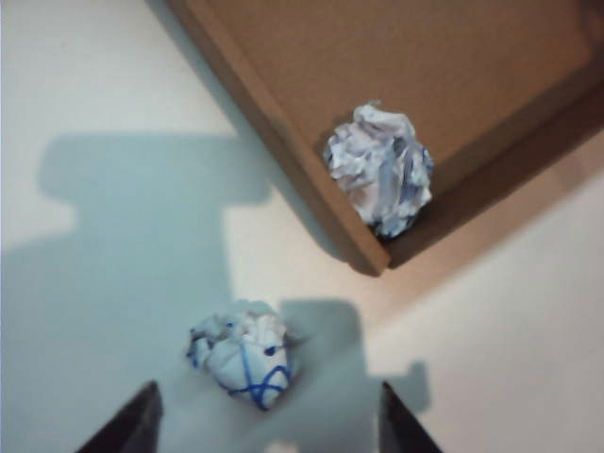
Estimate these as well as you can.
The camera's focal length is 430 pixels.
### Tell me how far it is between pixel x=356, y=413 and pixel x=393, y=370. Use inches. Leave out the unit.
0.9

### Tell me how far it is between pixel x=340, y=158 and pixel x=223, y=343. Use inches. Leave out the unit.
2.9

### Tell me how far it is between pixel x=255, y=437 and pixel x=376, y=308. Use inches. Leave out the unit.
2.7

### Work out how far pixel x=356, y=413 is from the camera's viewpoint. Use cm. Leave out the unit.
17.0

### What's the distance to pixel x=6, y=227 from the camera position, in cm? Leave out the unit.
16.5

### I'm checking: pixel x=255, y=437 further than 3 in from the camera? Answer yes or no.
yes

